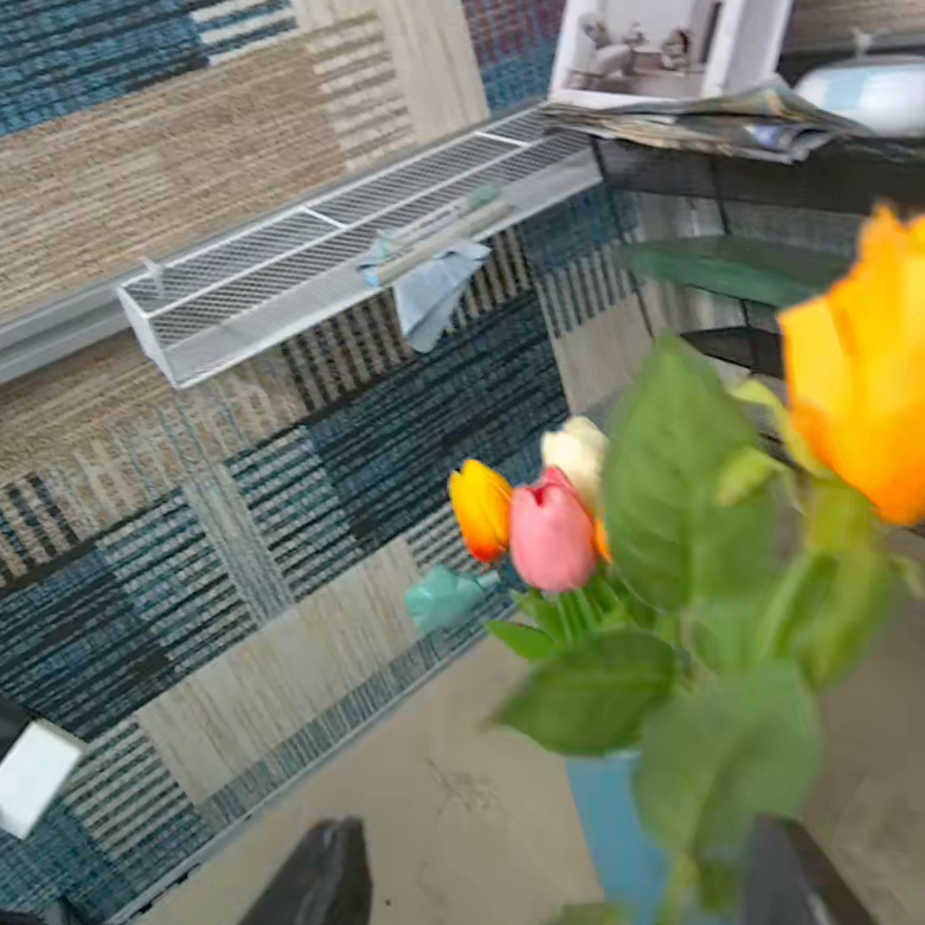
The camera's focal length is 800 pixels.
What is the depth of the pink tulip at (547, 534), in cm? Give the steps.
Physical size ≈ 4.3 cm
Endpoints: (520, 488), (578, 585)
Size in pixels = √((578 - 520)² + (585 - 488)²) = 113 px
Depth = focal length × physical size / size in pixels = 800 × 4.3 / 113 = 30.4 cm
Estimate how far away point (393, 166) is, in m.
0.662
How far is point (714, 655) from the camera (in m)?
0.181
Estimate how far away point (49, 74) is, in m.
0.509
